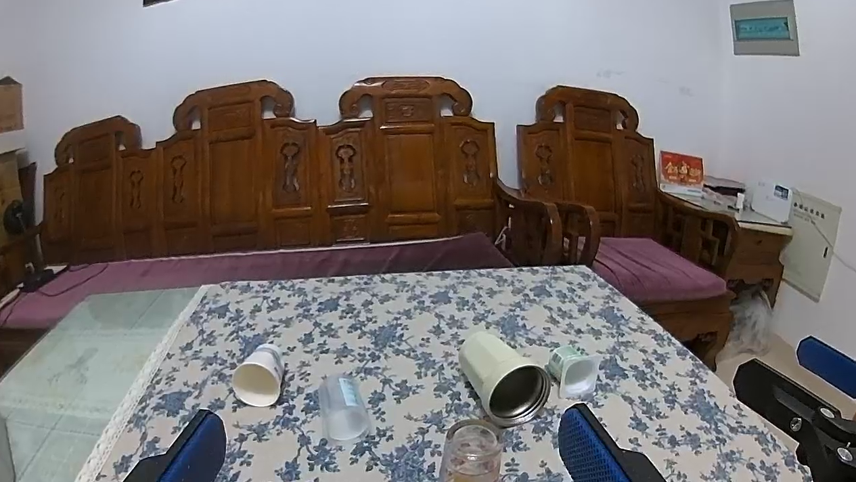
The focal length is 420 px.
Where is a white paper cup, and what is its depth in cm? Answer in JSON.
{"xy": [256, 382], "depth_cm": 54.5}
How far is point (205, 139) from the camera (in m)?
1.486
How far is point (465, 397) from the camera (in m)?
0.568
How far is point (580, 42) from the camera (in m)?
1.442
